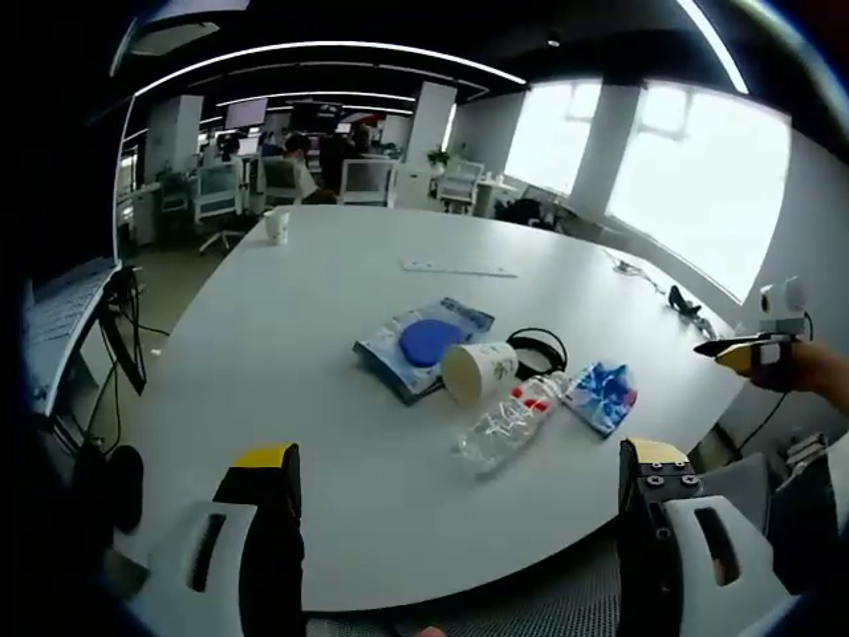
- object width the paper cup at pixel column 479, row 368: 3.5 inches
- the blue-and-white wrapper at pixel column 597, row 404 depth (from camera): 13.0 inches
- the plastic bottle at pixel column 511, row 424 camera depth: 10.3 inches
